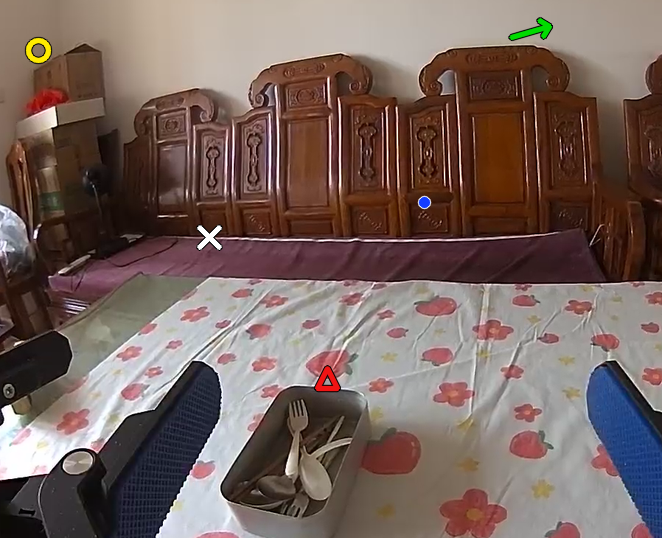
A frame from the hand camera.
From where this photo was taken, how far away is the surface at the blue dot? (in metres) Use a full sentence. In this image, the depth of the surface at the blue dot is roughly 1.54 m.
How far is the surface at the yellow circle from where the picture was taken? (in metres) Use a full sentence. The distance between the lens and the surface at the yellow circle is 2.01 m.
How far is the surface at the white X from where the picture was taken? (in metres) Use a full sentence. The distance between the lens and the surface at the white X is 1.91 m.
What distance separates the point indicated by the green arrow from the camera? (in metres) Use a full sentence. From the lens, the point indicated by the green arrow is about 1.25 m away.
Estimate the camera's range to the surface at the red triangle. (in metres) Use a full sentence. The camera is separated from the surface at the red triangle by 0.69 m.
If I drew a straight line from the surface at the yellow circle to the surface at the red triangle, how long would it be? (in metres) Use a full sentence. From the surface at the yellow circle to the surface at the red triangle it is 2.58 m.
